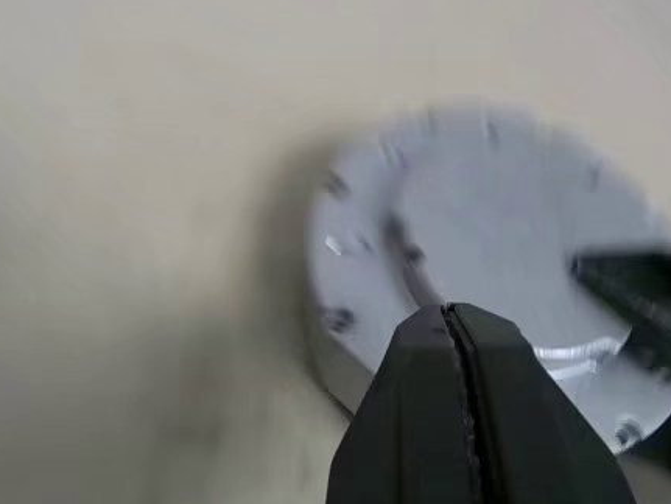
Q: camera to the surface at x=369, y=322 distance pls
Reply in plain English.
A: The z-distance from the camera to the surface at x=369, y=322 is 0.131 metres.
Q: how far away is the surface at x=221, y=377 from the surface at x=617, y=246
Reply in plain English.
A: The surface at x=617, y=246 and the surface at x=221, y=377 are 0.098 metres apart.
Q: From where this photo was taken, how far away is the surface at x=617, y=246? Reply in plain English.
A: From where the picture was taken, the surface at x=617, y=246 is about 0.138 metres away.
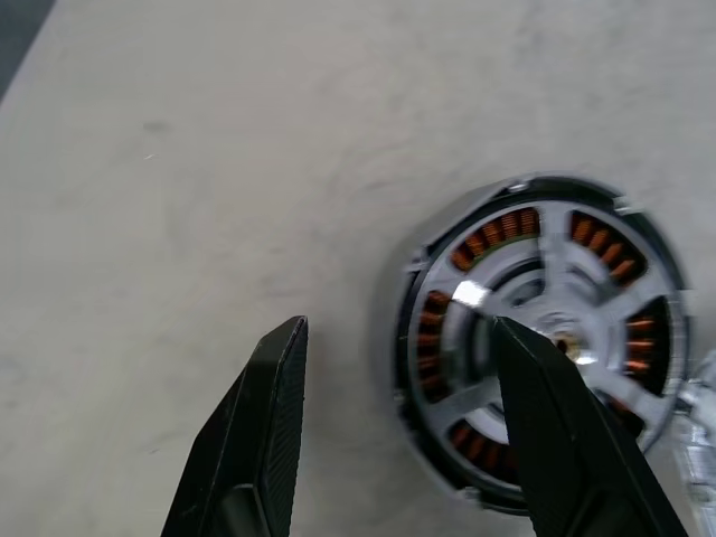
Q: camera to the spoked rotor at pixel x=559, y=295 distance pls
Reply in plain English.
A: The z-distance from the camera to the spoked rotor at pixel x=559, y=295 is 0.110 metres.
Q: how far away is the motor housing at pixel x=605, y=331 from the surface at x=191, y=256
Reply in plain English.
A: The surface at x=191, y=256 and the motor housing at pixel x=605, y=331 are 0.105 metres apart.
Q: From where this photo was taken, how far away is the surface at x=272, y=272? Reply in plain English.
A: From where the picture was taken, the surface at x=272, y=272 is about 0.111 metres away.
